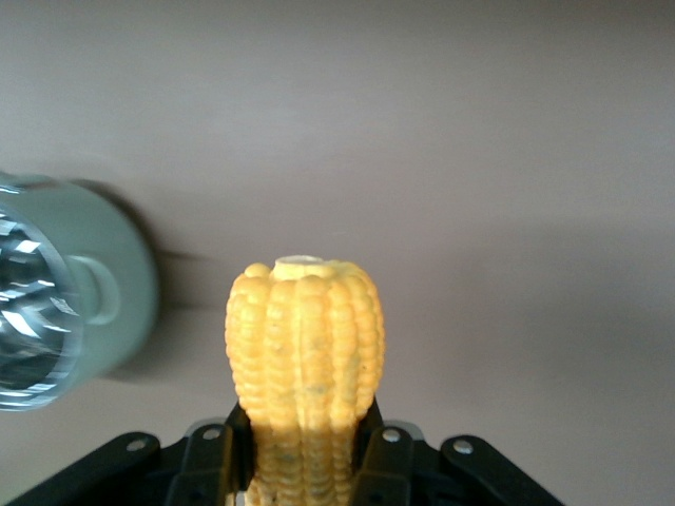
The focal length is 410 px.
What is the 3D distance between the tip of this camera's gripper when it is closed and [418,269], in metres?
0.300

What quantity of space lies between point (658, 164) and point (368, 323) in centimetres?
39.8

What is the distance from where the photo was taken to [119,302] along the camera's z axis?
0.437 meters

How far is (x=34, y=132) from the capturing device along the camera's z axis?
522 millimetres

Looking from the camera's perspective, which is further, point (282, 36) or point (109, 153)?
point (109, 153)

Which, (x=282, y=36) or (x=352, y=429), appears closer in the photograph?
(x=352, y=429)

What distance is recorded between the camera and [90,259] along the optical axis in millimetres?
412

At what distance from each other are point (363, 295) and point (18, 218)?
422 millimetres

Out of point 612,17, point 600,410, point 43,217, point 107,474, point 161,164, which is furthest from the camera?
point 161,164

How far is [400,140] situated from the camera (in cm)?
42.1

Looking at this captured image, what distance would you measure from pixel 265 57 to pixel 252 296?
0.393m

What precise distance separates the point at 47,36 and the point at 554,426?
74.6 centimetres

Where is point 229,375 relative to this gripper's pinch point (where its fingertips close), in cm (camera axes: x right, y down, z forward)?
(-13.3, 9.8, 36.5)

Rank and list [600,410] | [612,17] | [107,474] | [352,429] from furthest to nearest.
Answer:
[600,410], [612,17], [352,429], [107,474]

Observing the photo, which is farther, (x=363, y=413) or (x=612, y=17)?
(x=612, y=17)

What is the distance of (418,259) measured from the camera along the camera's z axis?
44.3 cm

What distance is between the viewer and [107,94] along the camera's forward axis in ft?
1.600

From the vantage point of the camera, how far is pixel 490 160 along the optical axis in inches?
15.95

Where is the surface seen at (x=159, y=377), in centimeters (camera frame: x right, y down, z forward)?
(-24.8, 17.0, 55.8)

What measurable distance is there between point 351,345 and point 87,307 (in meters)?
0.382

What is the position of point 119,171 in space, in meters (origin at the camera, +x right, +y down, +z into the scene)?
(-0.275, -0.104, 0.505)

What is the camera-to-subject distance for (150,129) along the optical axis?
1.587 feet

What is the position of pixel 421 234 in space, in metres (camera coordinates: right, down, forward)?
(0.086, -0.021, 0.436)

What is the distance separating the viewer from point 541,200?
0.401 metres

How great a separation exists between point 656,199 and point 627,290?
9.1cm

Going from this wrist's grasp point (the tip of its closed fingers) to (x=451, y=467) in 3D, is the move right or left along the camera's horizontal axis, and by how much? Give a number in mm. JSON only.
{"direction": "right", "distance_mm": 39}

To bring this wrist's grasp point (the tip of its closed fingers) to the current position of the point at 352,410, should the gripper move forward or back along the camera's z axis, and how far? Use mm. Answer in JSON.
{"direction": "back", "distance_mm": 44}
